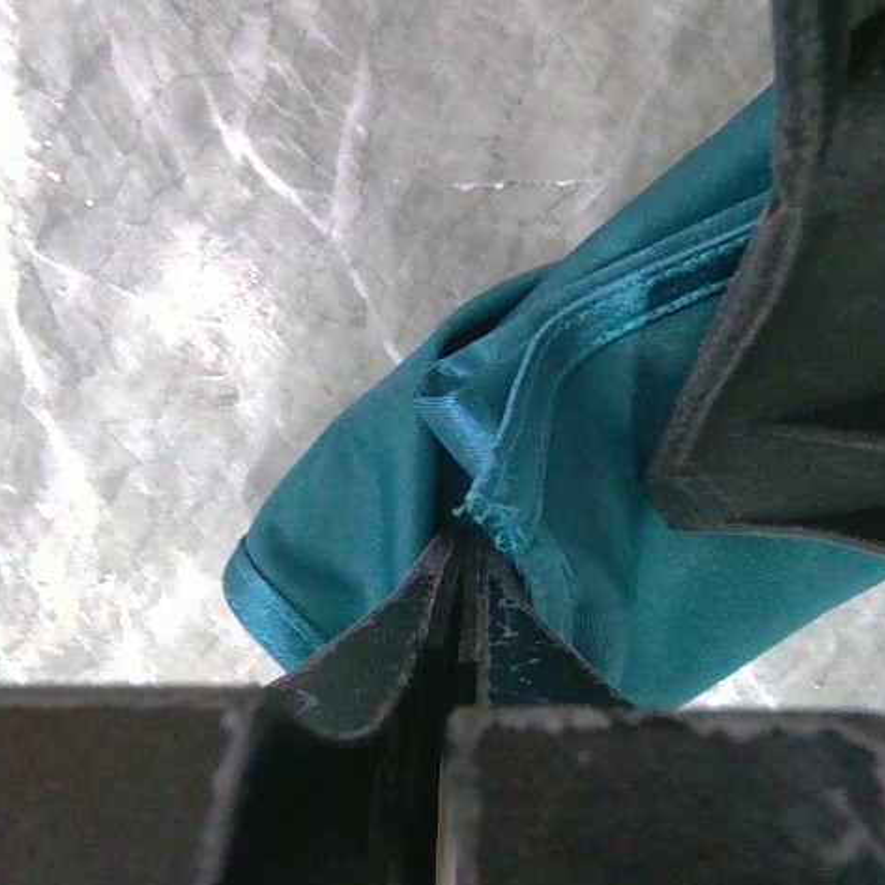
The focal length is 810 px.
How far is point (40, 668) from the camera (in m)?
0.19
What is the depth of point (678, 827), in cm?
3.1
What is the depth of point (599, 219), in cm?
14.0
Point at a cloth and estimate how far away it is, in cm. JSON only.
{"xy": [506, 431], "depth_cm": 12.6}
